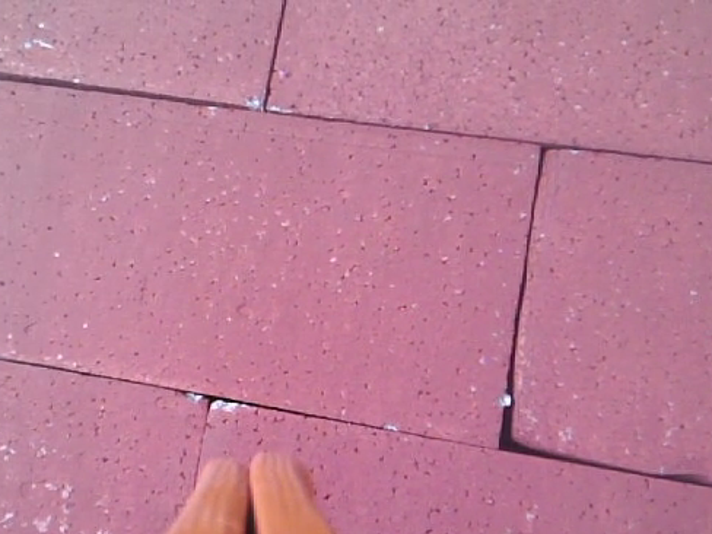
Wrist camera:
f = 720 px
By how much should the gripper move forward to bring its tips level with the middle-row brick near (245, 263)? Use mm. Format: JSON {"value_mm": 180}
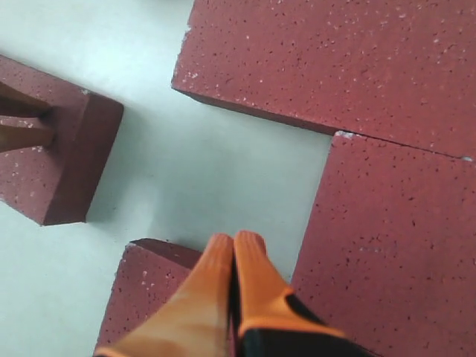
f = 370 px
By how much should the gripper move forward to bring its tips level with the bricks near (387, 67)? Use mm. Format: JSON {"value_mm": 124}
